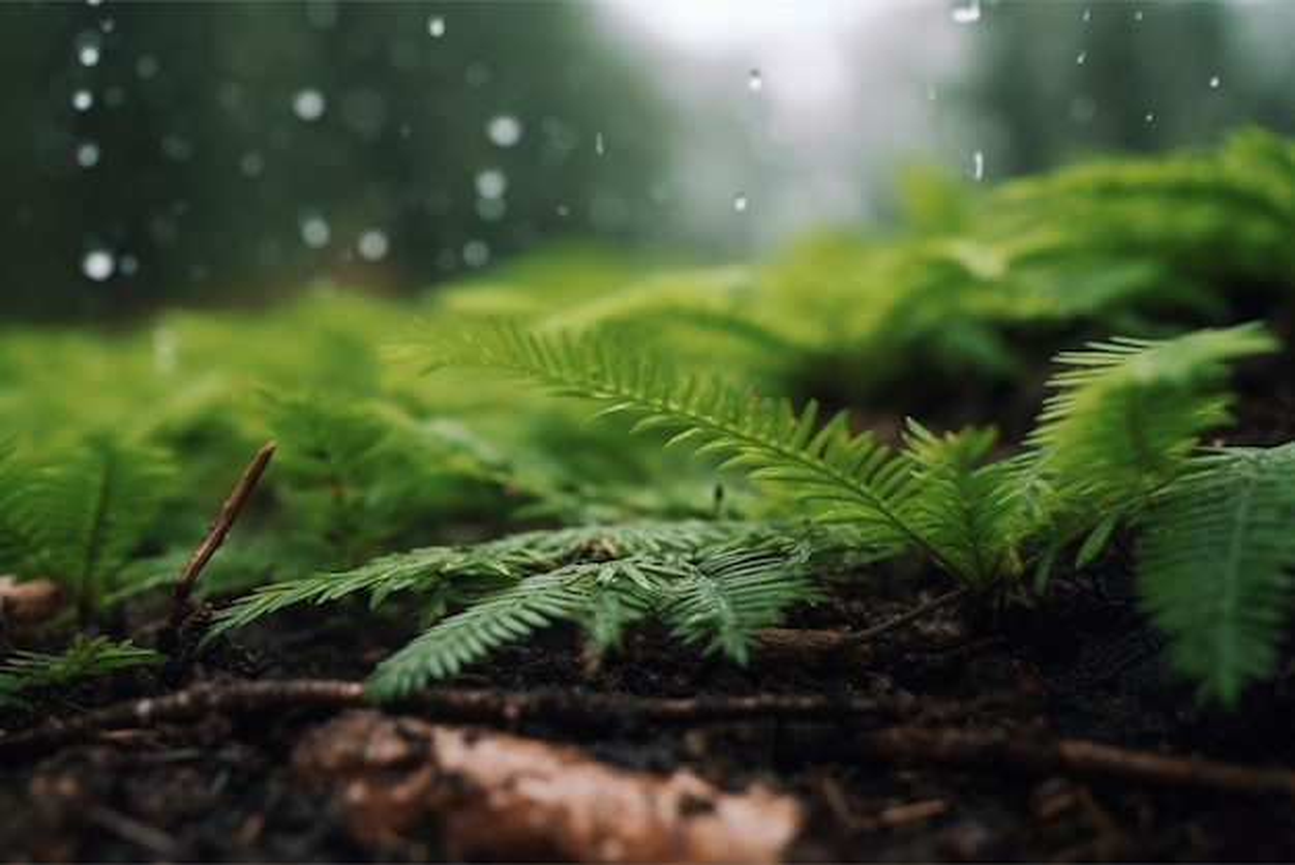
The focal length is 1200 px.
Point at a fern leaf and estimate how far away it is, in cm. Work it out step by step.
Pixel: (702, 419)
Edges: (441, 327), (909, 493)
Size in pixels = √((909 - 441)² + (493 - 327)²) = 497 px
Actual size ≈ 10.3 cm
Distance = focal length × actual size / size in pixels = 1200 × 10.3 / 497 = 24.9 cm
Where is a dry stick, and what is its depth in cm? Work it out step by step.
Pixel: (222, 522)
Edges: (176, 603), (274, 441)
Size in pixels = √((274 - 176)² + (603 - 441)²) = 189 px
Actual size ≈ 4.2 cm
Distance = focal length × actual size / size in pixels = 1200 × 4.2 / 189 = 26.7 cm
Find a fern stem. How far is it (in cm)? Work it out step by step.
Pixel: (896, 621)
Edges: (826, 654), (965, 590)
Size in pixels = √((965 - 826)² + (654 - 590)²) = 153 px
Actual size ≈ 3.2 cm
Distance = focal length × actual size / size in pixels = 1200 × 3.2 / 153 = 25.1 cm
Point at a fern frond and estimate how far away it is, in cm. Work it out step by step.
Pixel: (501, 561)
Edges: (216, 615), (799, 528)
Size in pixels = √((799 - 216)² + (615 - 528)²) = 589 px
Actual size ≈ 13.1 cm
Distance = focal length × actual size / size in pixels = 1200 × 13.1 / 589 = 26.7 cm
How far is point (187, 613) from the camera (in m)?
0.264
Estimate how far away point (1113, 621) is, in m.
0.268
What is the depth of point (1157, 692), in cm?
24.0
